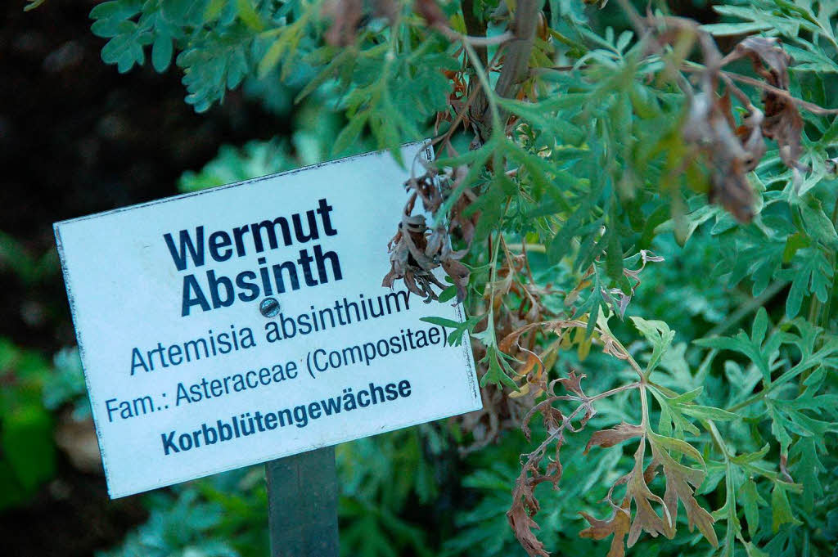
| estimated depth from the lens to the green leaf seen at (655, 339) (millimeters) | 402 |
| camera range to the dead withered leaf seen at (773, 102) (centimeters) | 34 |
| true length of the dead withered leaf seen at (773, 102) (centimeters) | 4 |
